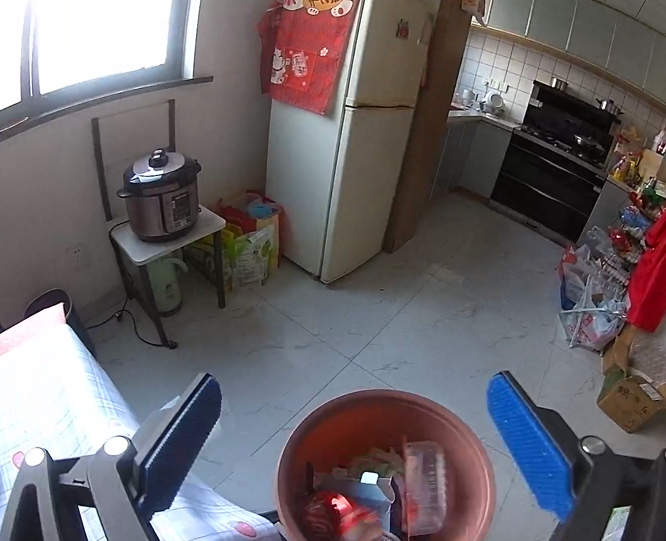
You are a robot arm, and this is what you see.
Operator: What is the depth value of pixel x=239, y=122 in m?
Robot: approx. 1.45 m
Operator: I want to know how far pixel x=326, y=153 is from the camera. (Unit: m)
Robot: approx. 1.28 m
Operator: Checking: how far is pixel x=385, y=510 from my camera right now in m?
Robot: approx. 0.33 m
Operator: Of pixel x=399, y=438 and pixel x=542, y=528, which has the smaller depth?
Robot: pixel x=399, y=438
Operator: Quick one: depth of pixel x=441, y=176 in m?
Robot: approx. 2.61 m
